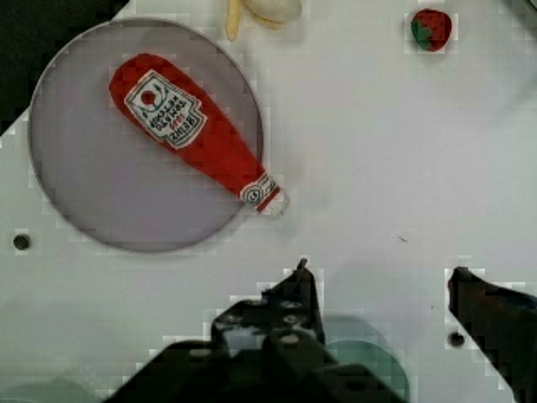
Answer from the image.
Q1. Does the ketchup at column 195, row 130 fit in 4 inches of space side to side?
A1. yes

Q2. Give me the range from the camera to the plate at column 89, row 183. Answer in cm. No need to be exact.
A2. The camera is 52 centimetres from the plate at column 89, row 183.

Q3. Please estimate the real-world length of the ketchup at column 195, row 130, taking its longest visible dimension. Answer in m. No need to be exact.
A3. About 0.20 metres, I think.

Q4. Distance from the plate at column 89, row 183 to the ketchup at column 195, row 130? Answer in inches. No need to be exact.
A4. Looks like 5 inches.

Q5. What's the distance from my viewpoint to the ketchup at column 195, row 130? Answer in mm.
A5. 499 millimetres, roughly.

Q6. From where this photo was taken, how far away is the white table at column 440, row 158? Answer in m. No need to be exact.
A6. 0.56 metres, roughly.

